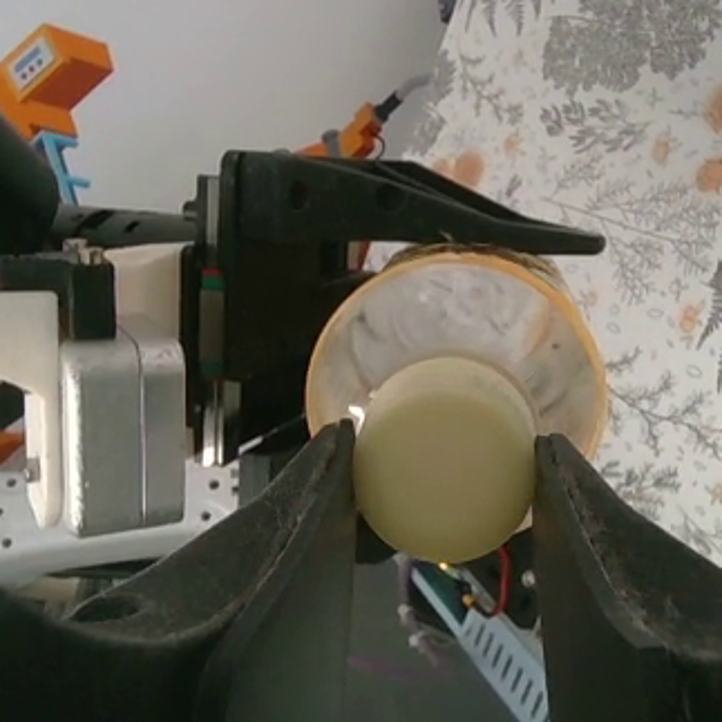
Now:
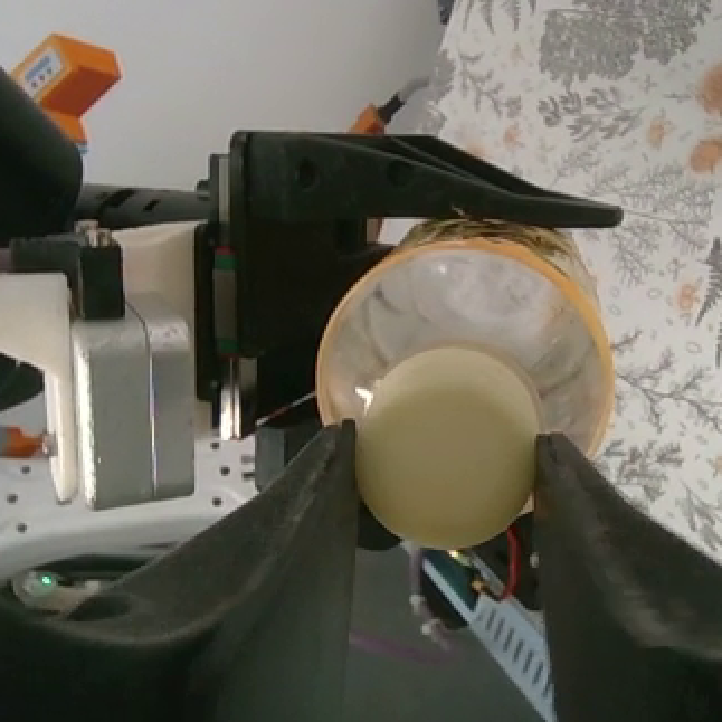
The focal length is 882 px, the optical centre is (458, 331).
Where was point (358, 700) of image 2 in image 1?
[343, 707]
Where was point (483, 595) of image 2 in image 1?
[473, 610]
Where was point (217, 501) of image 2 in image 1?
[207, 516]
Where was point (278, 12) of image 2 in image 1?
[276, 6]
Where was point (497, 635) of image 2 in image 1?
[485, 651]
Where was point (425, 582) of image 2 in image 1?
[414, 592]
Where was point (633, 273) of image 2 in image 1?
[634, 291]
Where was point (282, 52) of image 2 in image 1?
[279, 47]
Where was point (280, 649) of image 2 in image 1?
on the gripper
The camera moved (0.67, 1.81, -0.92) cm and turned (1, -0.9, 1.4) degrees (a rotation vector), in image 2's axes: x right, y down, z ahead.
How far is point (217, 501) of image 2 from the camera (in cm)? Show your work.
Same point in image 1: (207, 516)
Lens distortion: small
Without the rotation = (207, 516) rotated by (-1, 0.9, -1.4) degrees = (226, 537)
Shift in y = 537 − 501 = 36 px
Pixels from centre = 537 − 331 = 206 px
Depth = (focal length × move down − pixels from centre × move ahead) / shift = (882 × 1.81 − 206 × (-0.92)) / 36 = (1596.42 − (-189.52)) / 36 = 1785.94 / 36 = 49.6 cm
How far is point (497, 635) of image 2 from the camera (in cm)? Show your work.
Same point in image 1: (485, 651)
Lens distortion: small
Without the rotation = (485, 651) rotated by (-1, 0.9, -1.4) degrees = (507, 668)
Shift in y = 668 − 635 = 33 px
Pixels from centre = 668 − 331 = 337 px
Depth = (focal length × move down − pixels from centre × move ahead) / shift = (882 × 1.81 − 337 × (-0.92)) / 33 = (1596.42 − (-310.04)) / 33 = 1906.46 / 33 = 57.8 cm
